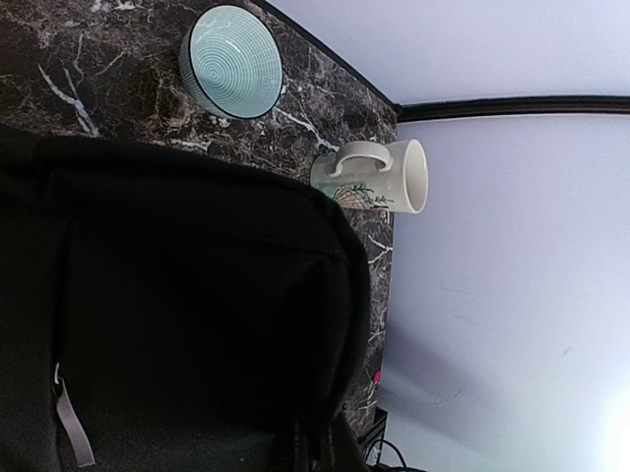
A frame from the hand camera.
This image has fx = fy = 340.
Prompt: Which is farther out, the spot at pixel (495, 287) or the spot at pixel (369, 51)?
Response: The spot at pixel (495, 287).

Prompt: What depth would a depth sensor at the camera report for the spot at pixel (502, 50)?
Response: 43 centimeters.

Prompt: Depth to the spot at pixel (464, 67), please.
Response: 51 centimeters.

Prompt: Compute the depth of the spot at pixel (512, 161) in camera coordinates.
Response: 61 centimeters.

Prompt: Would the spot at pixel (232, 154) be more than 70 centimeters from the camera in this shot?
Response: Nope.

